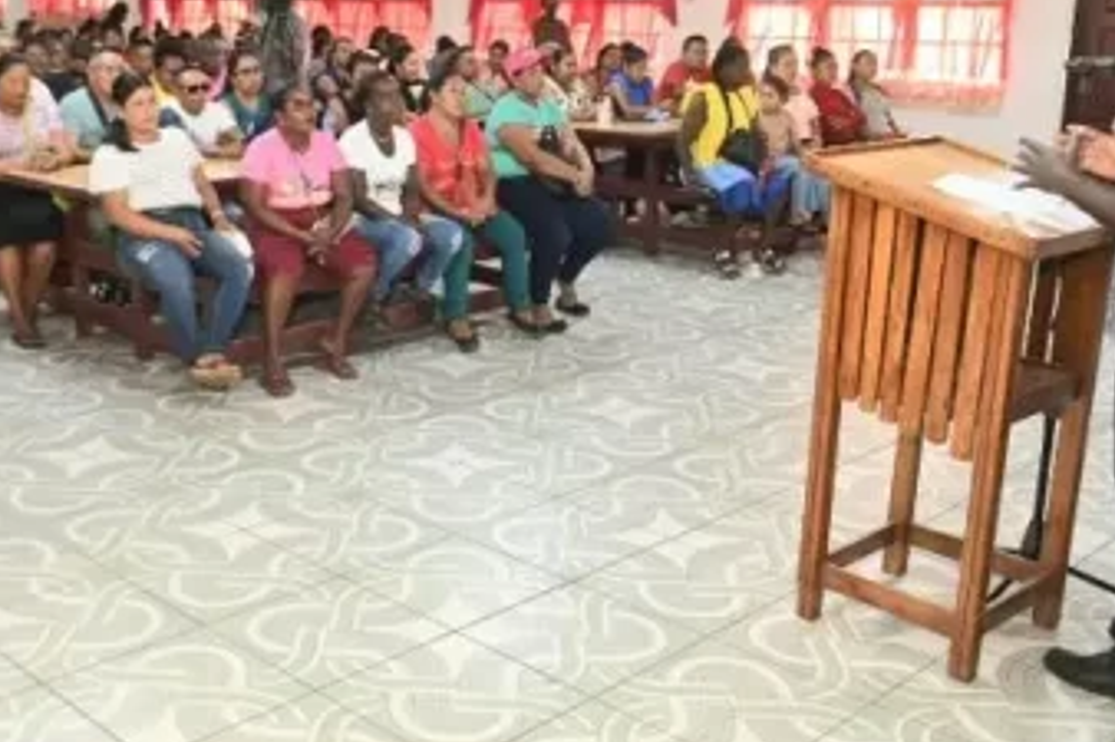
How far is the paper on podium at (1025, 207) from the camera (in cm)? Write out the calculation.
Edges: (932, 183), (1098, 226)
Real span ~ 33.3 cm
Apparent span = sqrt((1098 - 932)**2 + (226 - 183)**2) = 171 px
Focal length ~ 1250 px
Depth = focal length * real span / apparent span = 1250 * 33.3 / 171 = 243.4 cm
